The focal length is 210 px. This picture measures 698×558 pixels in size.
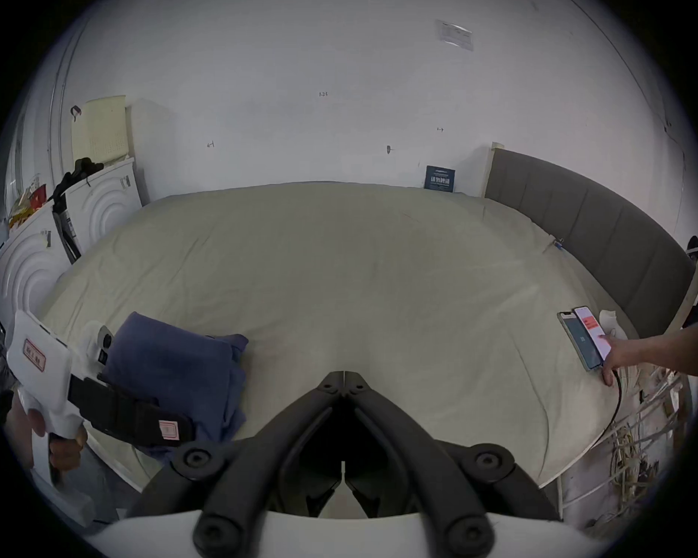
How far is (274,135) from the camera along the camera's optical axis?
2.883 ft

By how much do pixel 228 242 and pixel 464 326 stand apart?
1.653 ft

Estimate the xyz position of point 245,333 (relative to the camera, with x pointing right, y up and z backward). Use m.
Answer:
(-0.138, -0.073, -0.257)

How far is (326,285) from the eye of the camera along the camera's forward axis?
0.340 metres

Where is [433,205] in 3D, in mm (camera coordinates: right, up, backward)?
(311, 272, -712)

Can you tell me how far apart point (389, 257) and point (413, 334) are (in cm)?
17.8

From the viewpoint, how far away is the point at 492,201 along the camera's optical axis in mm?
871

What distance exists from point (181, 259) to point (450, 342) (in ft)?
1.788

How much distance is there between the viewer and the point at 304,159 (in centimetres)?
96.6

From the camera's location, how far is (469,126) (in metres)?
0.831

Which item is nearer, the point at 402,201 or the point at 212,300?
the point at 212,300

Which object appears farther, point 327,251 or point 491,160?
point 491,160

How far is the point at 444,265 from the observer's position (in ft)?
1.291

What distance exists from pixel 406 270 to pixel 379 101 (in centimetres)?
95.1

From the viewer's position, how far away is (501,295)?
0.331 m

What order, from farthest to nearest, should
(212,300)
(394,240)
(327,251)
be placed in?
(394,240) > (327,251) > (212,300)

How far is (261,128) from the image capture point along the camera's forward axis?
33.41 inches

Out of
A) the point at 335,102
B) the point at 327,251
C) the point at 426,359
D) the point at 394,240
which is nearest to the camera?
the point at 426,359

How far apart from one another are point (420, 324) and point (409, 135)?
1032 millimetres

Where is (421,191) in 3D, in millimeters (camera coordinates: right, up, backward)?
(355, 427, -938)

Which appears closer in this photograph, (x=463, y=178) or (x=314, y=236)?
(x=314, y=236)

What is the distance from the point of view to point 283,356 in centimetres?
23.7

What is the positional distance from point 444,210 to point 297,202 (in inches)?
19.77
